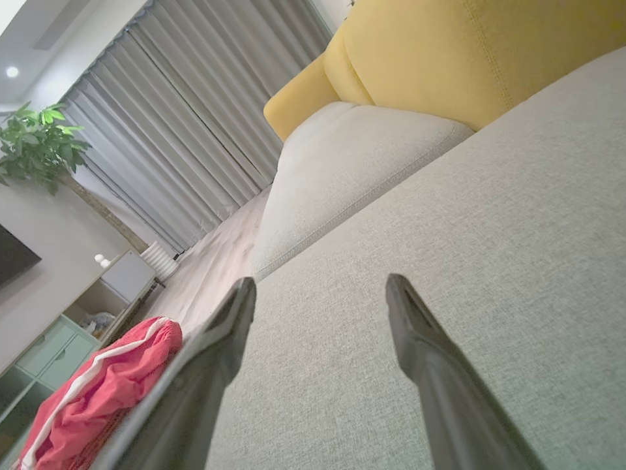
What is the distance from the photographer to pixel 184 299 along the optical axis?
232.6 centimetres

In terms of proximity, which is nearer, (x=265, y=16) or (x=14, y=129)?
(x=14, y=129)

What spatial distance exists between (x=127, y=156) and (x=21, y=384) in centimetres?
273.3

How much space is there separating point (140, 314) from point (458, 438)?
11.073 feet

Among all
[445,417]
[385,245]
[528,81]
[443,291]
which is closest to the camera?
[445,417]

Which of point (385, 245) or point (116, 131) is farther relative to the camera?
point (116, 131)

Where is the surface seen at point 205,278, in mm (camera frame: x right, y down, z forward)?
(-830, 335, 2463)

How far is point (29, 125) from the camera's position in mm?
2877

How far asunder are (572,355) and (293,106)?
2.902m

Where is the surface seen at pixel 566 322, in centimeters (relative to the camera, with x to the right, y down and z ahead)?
(13.7, 4.7, 16.6)

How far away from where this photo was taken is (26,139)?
2755mm

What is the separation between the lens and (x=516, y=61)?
508 millimetres

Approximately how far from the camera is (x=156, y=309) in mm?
2682

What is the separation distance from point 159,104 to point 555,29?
390.4cm

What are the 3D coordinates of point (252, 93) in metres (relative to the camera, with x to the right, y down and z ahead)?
(-0.653, -1.524, 3.610)

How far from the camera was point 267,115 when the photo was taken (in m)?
2.887

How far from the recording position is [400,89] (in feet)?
3.255

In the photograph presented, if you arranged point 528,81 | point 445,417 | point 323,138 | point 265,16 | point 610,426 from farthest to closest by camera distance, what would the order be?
point 265,16 → point 323,138 → point 528,81 → point 610,426 → point 445,417

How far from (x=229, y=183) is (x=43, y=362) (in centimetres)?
258.1

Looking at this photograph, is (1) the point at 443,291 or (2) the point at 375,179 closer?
(1) the point at 443,291

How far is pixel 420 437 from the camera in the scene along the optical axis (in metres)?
0.168

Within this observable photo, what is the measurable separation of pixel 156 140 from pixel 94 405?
12.780ft

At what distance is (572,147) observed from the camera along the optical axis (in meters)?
0.272
